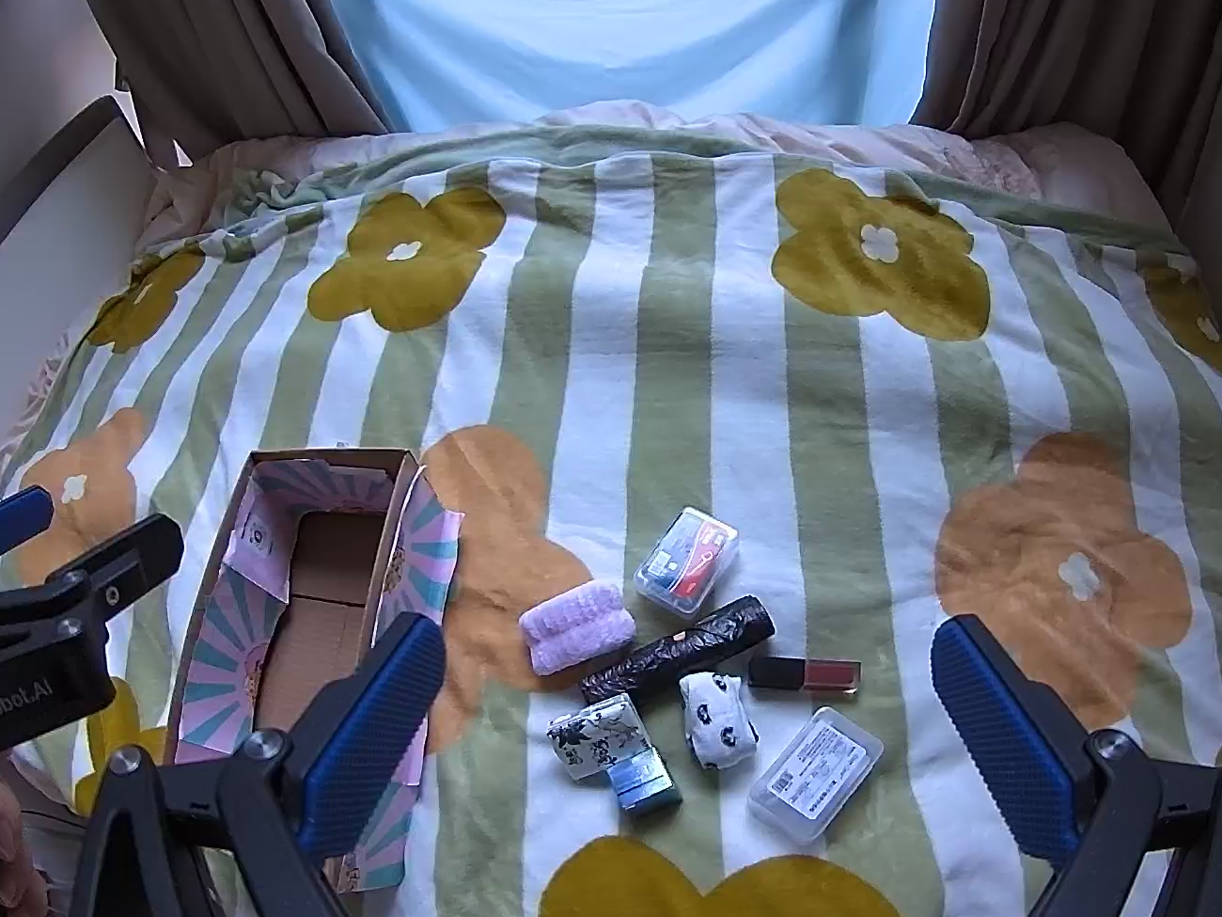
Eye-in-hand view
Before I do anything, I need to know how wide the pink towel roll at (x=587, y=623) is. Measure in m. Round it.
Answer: 0.05 m.
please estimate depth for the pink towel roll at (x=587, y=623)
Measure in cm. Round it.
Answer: 39 cm.
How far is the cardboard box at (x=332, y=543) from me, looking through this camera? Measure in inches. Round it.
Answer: 18 in.
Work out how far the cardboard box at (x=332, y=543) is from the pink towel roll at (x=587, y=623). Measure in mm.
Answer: 259 mm.
